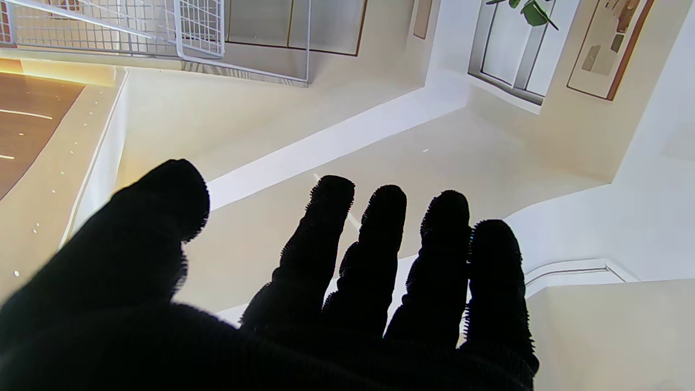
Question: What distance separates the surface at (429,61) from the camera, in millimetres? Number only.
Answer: 432

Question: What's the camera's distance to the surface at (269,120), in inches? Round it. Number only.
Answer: 19

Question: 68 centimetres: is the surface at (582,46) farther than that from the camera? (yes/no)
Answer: no

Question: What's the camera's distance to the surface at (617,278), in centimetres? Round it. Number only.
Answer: 44

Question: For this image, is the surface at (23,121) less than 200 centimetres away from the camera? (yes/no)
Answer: yes

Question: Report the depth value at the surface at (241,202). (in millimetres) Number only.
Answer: 541

